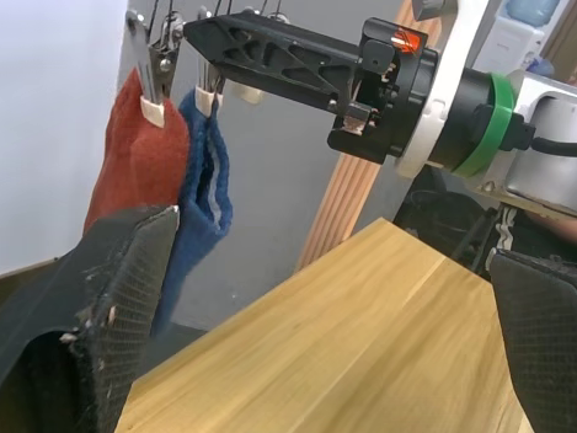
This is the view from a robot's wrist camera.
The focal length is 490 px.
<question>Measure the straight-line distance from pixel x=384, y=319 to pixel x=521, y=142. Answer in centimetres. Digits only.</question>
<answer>31.0</answer>
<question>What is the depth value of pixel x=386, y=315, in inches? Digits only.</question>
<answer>19.4</answer>
